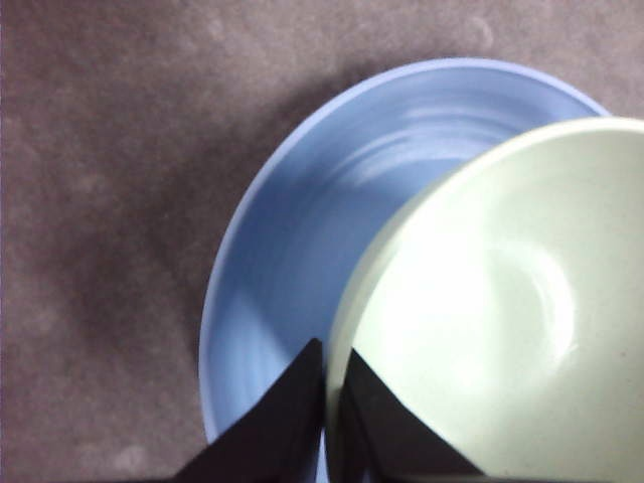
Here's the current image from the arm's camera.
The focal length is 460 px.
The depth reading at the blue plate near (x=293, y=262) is 15.9 cm.
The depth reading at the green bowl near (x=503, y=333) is 16.9 cm.
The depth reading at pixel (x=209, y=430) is 13.2 cm.
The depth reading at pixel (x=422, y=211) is 10.2 cm.
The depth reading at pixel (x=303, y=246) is 16.1 cm.
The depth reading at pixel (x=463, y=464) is 6.9 cm.
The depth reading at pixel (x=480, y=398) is 16.7 cm.
